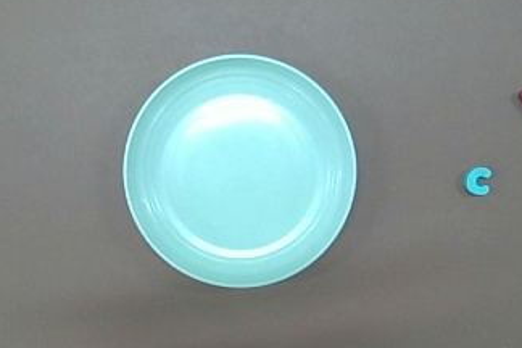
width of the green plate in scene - 19.6 cm
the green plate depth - 54.9 cm
